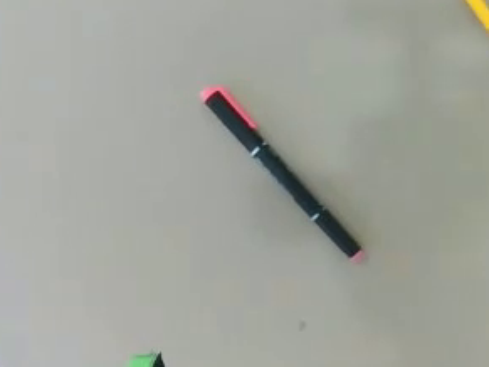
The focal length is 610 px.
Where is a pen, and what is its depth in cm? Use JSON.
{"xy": [217, 100], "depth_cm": 35.8}
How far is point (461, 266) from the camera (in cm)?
35.7
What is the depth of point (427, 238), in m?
0.358
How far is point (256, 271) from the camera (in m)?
0.383
